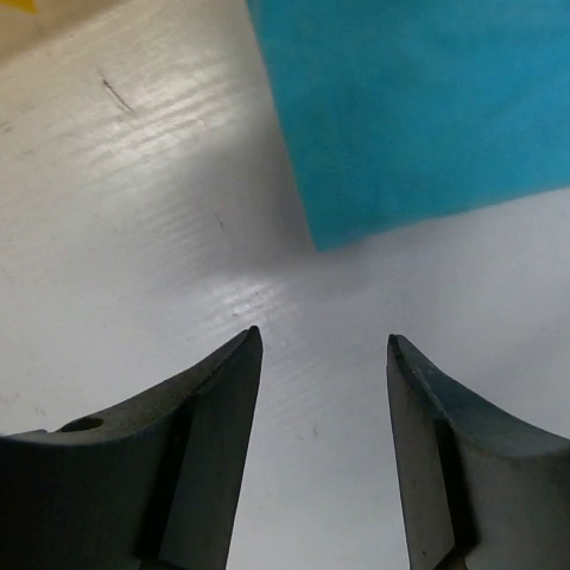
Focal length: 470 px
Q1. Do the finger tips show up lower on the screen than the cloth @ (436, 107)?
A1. yes

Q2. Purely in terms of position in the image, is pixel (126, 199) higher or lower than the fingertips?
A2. higher

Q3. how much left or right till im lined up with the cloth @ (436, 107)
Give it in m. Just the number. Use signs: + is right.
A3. +0.038

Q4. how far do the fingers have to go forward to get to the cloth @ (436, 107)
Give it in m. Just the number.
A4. 0.072

